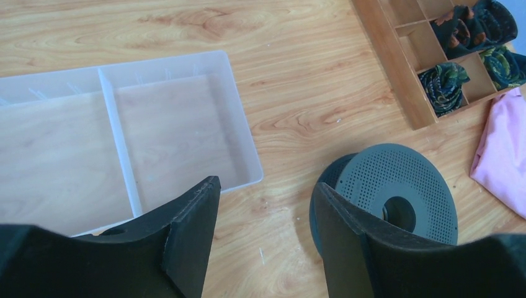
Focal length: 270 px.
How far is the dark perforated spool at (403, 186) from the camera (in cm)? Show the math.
Actual size ≈ 17.5 cm
Edges: (343, 157), (456, 213)
Apparent size = √((456 − 343)² + (213 − 157)²) = 126 px
Distance = focal length × actual size ÷ apparent size = 270 × 17.5 ÷ 126 = 37.5 cm
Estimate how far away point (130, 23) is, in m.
0.37
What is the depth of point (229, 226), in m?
0.35
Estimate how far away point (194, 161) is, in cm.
35.3
